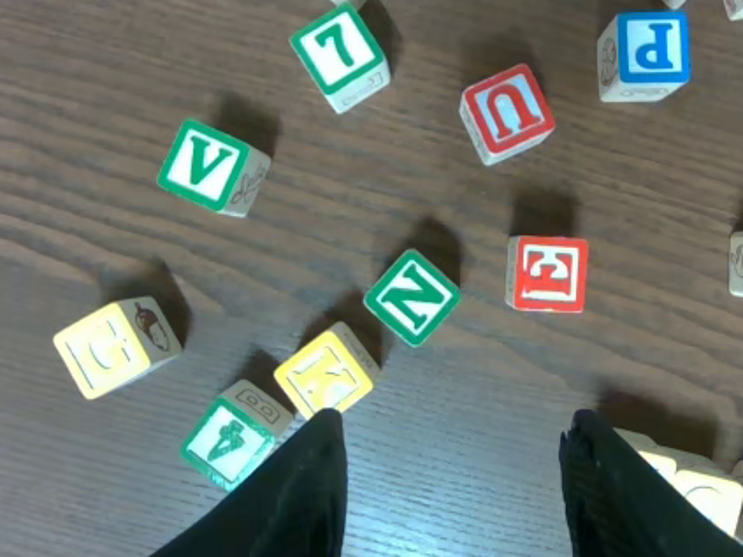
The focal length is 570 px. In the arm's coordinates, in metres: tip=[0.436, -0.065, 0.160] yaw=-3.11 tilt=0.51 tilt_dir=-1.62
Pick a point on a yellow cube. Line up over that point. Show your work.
Yellow cube: pixel (327, 378)
Going straight down, the gripper lands at: (430, 340)
Error right in the image ≈ -0.042 m
Error up in the image ≈ -0.016 m
Image right, in the arm's axes = (cos(yaw), sin(yaw)) = (cos(-3.11), sin(-3.11)) = (-1.000, -0.032)
Image up, in the arm's axes = (-sin(yaw), cos(yaw)) = (0.032, -1.000)
Move = error right × image right + error up × image up = -0.042 × (-1.000, -0.032) + (-0.016) × (0.032, -1.000) = (0.041, 0.017) m
New position = tip + move = (0.436, -0.065) + (0.041, 0.017) = (0.477, -0.048) m
Length of the move = √(0.041² + 0.017²) = 0.044 m
Lined up to begin with (within 0.02 m)? 0.044 ≥ 0.02, so no
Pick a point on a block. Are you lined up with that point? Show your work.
Block: pixel (120, 343)
Going straight down, the gripper lands at: (430, 340)
Error right in the image ≈ -0.125 m
Error up in the image ≈ -0.003 m
Image right, in the arm's axes = (cos(yaw), sin(yaw)) = (cos(-3.11), sin(-3.11)) = (-1.000, -0.032)
Image up, in the arm's axes = (-sin(yaw), cos(yaw)) = (0.032, -1.000)
Move = error right × image right + error up × image up = -0.125 × (-1.000, -0.032) + (-0.003) × (0.032, -1.000) = (0.125, 0.007) m
New position = tip + move = (0.436, -0.065) + (0.125, 0.007) = (0.561, -0.058) m
Length of the move = √(0.125² + 0.007²) = 0.125 m
Lined up (within 0.02 m)? 0.125 ≥ 0.02, so no
